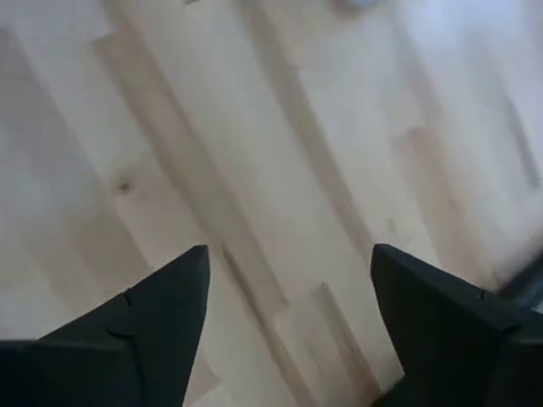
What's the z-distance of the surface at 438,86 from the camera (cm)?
About 27.7cm.
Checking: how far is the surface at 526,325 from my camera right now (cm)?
About 6.2cm.
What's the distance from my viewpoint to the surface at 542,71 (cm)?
About 32.1cm.
